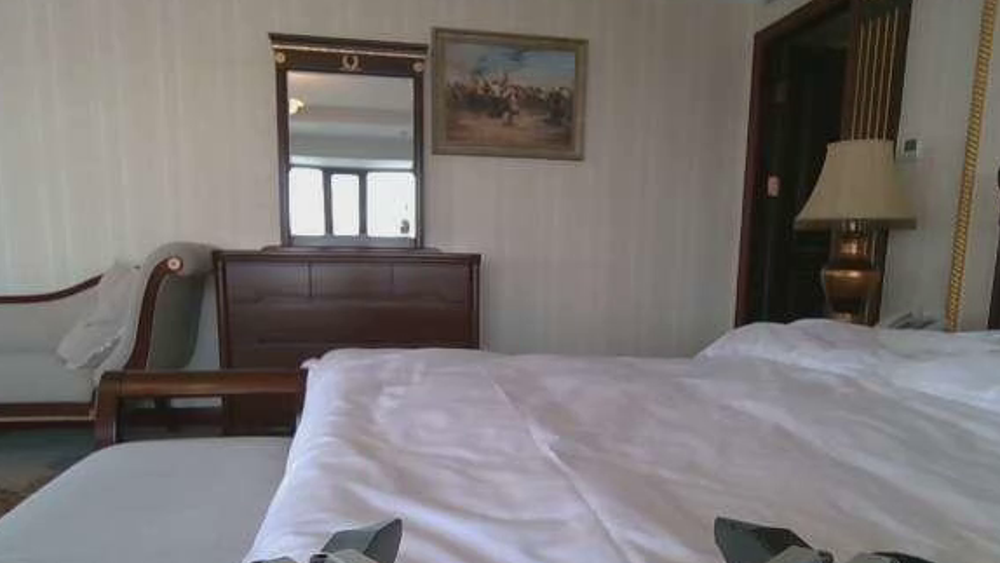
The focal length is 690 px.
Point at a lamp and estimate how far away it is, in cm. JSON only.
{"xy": [858, 201], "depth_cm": 249.3}
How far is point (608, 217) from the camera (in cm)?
374.5
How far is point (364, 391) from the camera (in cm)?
124.4
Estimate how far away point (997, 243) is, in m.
2.28
